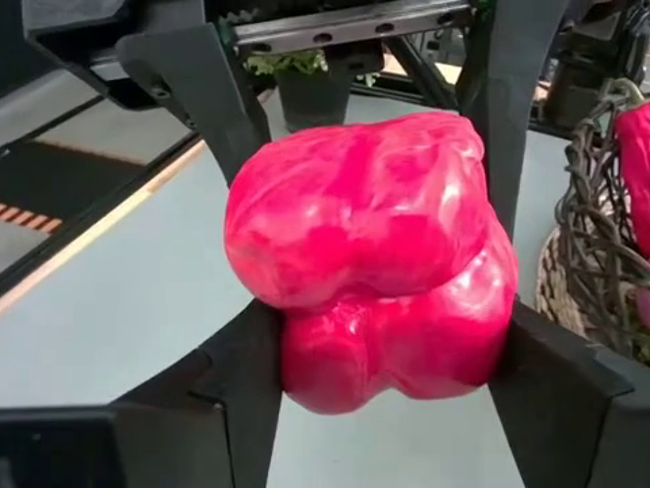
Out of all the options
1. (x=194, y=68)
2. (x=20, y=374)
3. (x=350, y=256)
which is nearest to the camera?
(x=350, y=256)

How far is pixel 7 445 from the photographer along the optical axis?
0.119 feet

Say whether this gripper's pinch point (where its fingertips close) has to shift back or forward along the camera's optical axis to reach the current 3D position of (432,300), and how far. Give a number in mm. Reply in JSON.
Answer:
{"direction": "back", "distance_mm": 27}

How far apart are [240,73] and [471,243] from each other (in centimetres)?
8.4

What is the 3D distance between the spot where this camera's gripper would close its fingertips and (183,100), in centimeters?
8.0

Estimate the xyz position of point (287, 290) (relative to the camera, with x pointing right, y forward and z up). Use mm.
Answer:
(-7, 81, -8)

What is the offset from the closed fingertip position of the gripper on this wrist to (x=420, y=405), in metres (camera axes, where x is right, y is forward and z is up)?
(0.037, 0.138, -0.073)

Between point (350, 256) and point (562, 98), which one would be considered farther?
point (562, 98)

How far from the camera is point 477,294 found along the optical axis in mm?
82

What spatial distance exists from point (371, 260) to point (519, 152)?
0.216ft

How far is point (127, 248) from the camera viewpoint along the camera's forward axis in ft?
1.139

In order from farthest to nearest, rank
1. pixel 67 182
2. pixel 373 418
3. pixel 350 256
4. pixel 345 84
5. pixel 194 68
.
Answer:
pixel 67 182 > pixel 345 84 > pixel 373 418 > pixel 194 68 > pixel 350 256

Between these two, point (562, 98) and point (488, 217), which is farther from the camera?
point (562, 98)

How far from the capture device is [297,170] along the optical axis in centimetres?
8.2

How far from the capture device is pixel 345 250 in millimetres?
77

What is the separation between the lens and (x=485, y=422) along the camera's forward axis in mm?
238

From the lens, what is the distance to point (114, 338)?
286mm

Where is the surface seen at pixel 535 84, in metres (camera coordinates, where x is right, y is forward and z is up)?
(0.057, 0.115, 0.043)

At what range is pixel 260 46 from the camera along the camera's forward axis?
141mm

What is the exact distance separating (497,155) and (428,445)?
173 mm

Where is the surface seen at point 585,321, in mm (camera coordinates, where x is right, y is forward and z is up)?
(171, 278, -51)

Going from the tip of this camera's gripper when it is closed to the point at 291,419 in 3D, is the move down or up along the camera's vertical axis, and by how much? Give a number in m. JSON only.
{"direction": "down", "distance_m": 0.078}

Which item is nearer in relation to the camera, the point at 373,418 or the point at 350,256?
the point at 350,256

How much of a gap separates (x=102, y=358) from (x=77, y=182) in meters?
1.896

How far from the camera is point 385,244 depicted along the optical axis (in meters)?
0.076

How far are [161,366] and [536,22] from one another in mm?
256

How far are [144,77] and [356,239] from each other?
0.087m
